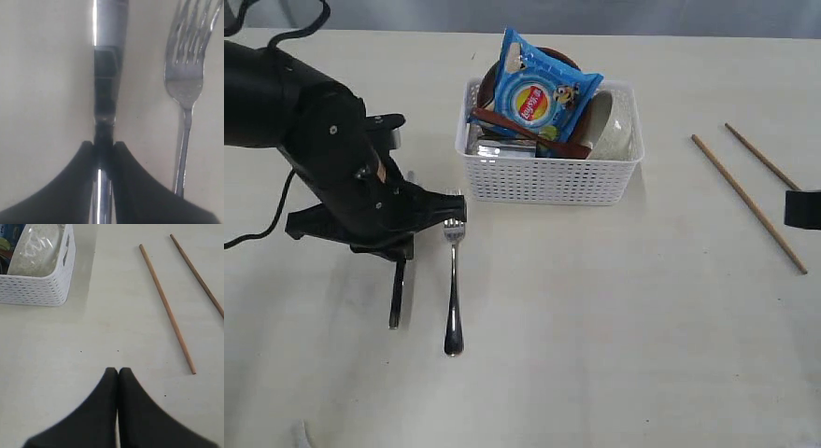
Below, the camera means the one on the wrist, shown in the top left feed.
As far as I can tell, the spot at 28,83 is 13.4 centimetres from the camera.
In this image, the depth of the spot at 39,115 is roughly 13.9 centimetres.
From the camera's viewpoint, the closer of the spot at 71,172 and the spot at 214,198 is the spot at 71,172.
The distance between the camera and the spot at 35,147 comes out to 14.4 centimetres.
